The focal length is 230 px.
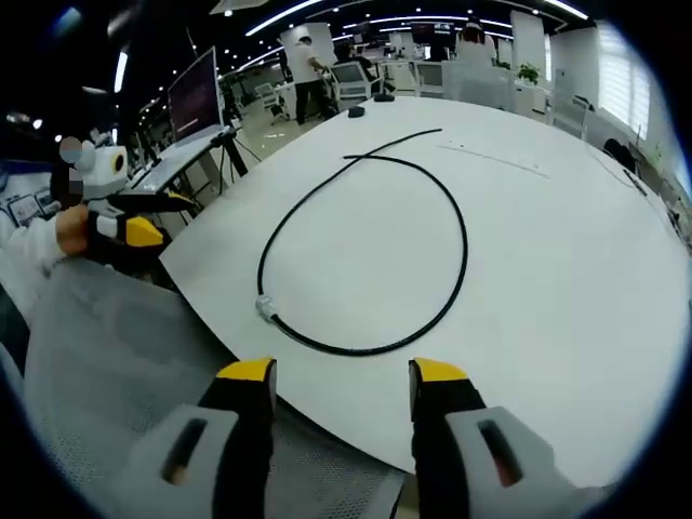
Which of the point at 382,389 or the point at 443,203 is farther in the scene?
the point at 443,203

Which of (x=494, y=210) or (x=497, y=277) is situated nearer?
(x=497, y=277)

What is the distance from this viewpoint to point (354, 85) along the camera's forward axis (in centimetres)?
220.5

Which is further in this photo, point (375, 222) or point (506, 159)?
point (506, 159)

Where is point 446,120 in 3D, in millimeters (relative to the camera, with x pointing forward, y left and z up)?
(587, -328, 458)

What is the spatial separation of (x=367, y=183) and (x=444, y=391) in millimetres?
387

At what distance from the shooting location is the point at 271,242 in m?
0.352

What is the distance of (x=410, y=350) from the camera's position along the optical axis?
20.7cm

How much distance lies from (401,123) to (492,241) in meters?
0.520

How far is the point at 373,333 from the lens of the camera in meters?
0.227

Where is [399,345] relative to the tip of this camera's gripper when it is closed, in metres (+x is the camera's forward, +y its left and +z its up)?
(0.086, -0.050, -0.022)

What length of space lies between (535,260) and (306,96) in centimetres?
398.4

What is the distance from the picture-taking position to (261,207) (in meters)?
0.431

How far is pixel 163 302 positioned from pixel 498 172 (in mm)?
668

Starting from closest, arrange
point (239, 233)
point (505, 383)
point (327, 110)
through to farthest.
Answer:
point (505, 383)
point (239, 233)
point (327, 110)

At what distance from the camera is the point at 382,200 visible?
363 mm

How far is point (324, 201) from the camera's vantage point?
392 mm

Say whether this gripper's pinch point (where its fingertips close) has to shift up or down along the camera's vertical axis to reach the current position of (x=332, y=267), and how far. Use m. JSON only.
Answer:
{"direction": "up", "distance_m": 0.053}

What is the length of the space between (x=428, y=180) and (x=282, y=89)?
427.9 cm

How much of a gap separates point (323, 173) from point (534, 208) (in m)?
0.427

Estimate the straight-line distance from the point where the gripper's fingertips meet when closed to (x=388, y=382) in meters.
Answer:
0.093

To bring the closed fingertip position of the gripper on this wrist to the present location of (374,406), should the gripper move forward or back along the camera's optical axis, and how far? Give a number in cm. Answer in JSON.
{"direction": "forward", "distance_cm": 5.4}

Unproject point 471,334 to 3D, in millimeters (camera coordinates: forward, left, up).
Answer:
(200, -131, -76)

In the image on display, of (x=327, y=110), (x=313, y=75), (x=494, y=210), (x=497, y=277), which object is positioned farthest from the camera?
(x=327, y=110)

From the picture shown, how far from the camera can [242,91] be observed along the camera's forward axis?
4116 mm

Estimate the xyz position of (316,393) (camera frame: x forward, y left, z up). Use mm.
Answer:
(197, 29, -131)

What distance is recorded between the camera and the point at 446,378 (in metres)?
0.079
